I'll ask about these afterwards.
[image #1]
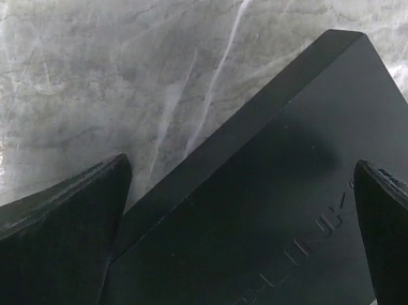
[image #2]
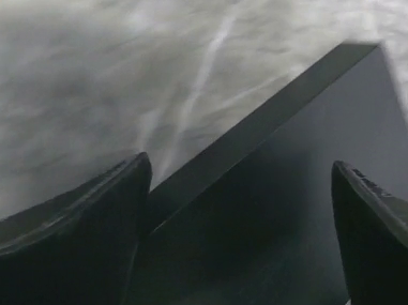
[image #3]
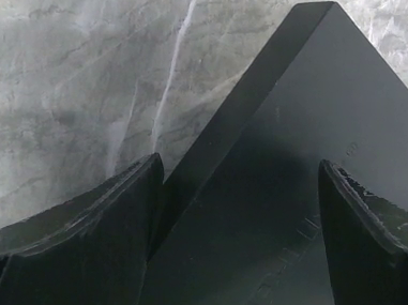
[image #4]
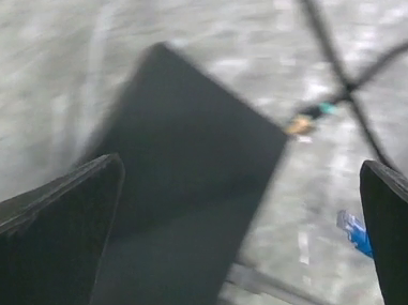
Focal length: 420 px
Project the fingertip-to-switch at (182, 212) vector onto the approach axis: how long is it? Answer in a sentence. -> The forward distance from the fingertips along the approach axis to the switch at (182, 212) is 0.8 inches.
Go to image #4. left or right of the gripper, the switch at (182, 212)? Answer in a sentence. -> To line up with the switch at (182, 212), the gripper must shift left.
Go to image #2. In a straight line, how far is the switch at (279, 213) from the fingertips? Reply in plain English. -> Straight-line range from the fingertips to the switch at (279, 213): 1.2 inches.
